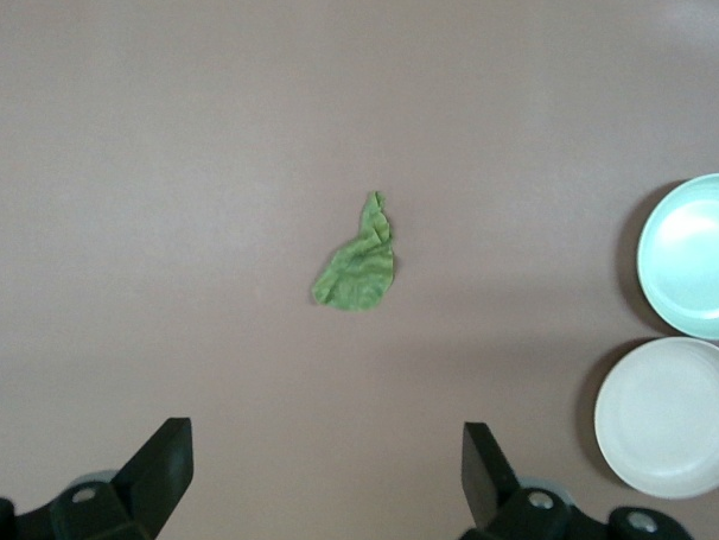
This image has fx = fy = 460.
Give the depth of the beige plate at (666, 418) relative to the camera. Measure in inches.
22.5 inches
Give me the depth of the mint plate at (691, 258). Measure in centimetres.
56.4 centimetres
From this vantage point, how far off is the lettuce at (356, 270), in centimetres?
55.6 centimetres
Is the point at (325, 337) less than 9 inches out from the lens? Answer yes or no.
No
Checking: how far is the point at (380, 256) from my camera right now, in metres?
0.551 metres
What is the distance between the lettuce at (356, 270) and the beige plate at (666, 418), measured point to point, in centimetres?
43.0 centimetres
